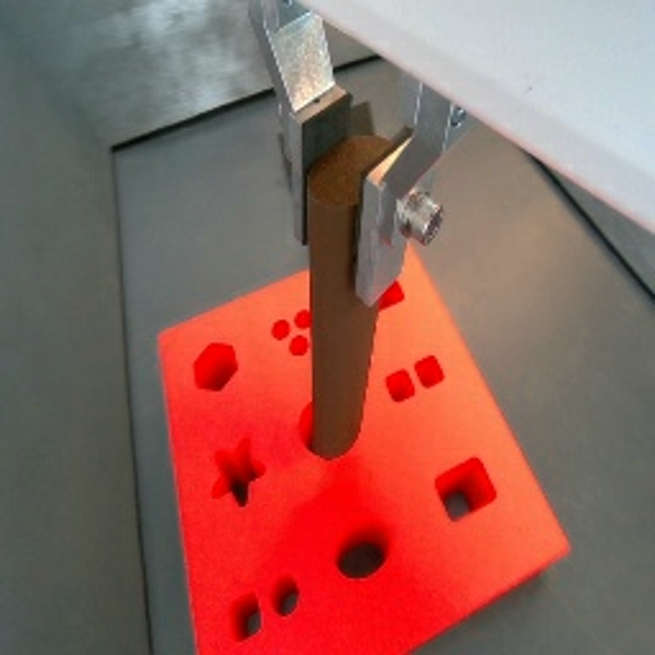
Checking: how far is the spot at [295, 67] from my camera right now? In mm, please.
116 millimetres
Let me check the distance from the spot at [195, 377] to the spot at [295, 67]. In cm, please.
23.7 centimetres
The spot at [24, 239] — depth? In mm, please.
360 millimetres
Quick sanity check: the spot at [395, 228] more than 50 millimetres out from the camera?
Yes
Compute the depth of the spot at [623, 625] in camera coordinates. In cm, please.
26.8 centimetres
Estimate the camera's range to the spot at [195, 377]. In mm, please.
317 millimetres
